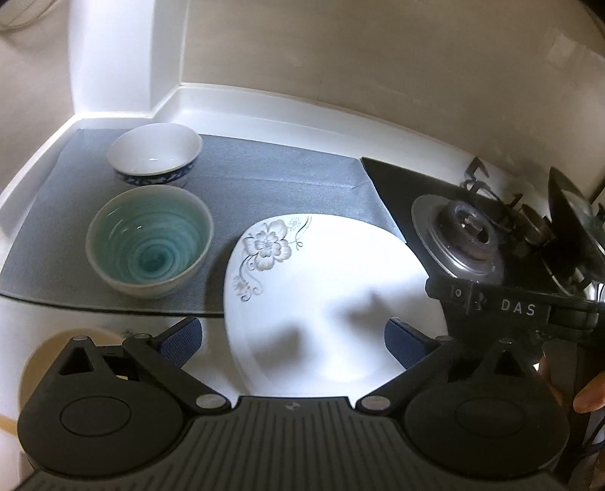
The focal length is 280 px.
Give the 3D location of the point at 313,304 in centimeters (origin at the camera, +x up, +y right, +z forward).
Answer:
(-4.7, 1.7, 25.4)

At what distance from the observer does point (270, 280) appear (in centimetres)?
24.0

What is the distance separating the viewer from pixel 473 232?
37.1 cm

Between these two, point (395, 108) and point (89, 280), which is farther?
point (395, 108)

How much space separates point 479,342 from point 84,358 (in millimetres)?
374

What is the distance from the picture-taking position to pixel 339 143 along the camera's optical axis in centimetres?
48.4

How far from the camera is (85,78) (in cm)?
26.1

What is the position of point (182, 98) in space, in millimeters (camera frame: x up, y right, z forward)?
(281, -203, 432)

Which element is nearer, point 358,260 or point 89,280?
point 89,280

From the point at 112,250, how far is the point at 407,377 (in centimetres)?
25.2

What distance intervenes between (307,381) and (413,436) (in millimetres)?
169

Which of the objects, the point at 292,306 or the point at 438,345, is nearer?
the point at 438,345

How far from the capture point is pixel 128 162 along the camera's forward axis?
0.286m

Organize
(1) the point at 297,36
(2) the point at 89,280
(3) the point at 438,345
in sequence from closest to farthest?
(3) the point at 438,345 < (2) the point at 89,280 < (1) the point at 297,36

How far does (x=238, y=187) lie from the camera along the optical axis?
0.347 meters

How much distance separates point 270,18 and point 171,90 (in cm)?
20.6

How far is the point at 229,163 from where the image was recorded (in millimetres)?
367

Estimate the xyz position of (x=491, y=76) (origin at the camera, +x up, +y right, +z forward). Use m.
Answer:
(0.364, 0.407, 0.392)

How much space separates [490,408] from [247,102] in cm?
53.0

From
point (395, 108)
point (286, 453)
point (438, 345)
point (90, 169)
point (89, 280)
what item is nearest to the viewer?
point (286, 453)

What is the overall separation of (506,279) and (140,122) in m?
0.621

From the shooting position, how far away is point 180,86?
1.369 ft

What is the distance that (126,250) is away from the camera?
0.769 feet
